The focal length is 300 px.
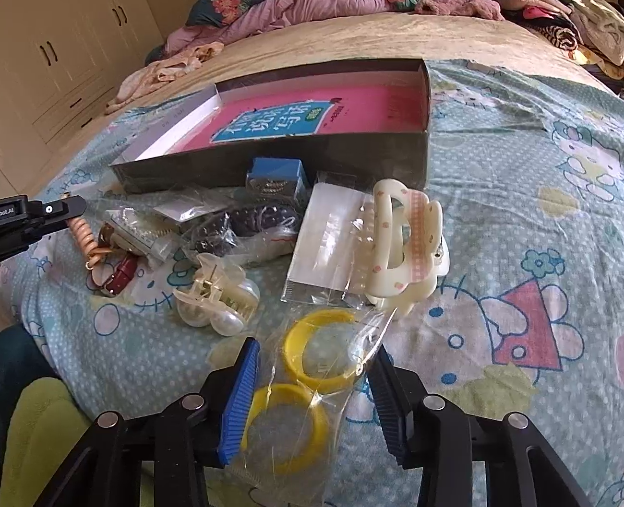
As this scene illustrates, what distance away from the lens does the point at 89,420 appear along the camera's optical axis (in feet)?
0.492

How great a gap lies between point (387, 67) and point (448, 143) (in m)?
0.167

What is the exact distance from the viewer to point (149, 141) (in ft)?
0.972

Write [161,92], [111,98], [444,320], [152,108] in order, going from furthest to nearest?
[111,98] > [161,92] > [152,108] > [444,320]

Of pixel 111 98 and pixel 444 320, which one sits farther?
pixel 111 98

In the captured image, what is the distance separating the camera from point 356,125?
0.793 ft

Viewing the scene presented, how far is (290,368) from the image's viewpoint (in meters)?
0.120

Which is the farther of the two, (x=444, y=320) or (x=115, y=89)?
(x=115, y=89)

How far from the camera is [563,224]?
5.27 inches

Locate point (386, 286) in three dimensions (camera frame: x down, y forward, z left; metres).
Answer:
(0.014, 0.125, -0.032)

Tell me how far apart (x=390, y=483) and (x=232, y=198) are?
8.10 inches

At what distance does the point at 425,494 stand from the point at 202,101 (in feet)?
1.500

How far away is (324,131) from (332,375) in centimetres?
20.9

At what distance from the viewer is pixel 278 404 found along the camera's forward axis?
11.3cm

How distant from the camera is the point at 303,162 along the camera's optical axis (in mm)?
185

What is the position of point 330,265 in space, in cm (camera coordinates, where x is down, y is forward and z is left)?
(0.6, 14.7, -0.9)

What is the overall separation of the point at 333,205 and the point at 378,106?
168 millimetres

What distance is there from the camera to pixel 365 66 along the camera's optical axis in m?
0.309

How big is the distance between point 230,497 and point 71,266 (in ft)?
0.876

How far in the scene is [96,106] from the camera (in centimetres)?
167.3

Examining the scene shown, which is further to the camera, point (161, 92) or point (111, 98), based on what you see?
point (111, 98)

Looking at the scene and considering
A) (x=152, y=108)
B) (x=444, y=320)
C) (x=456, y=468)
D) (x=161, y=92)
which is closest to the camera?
(x=456, y=468)

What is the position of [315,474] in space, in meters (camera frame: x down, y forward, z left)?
(0.090, 0.096, -0.001)
